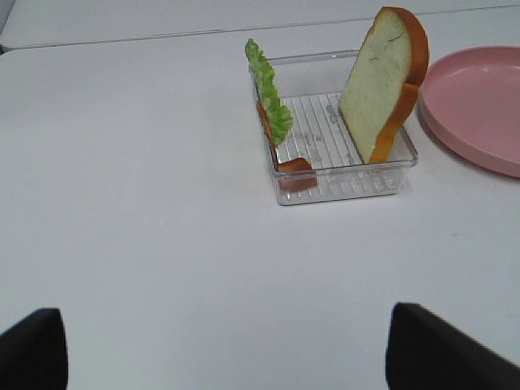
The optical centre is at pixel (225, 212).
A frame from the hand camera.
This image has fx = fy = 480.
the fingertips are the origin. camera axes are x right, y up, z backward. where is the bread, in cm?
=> (14.8, 14.5, -34.4)
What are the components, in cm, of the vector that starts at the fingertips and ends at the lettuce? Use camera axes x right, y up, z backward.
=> (5.6, 12.7, -37.2)
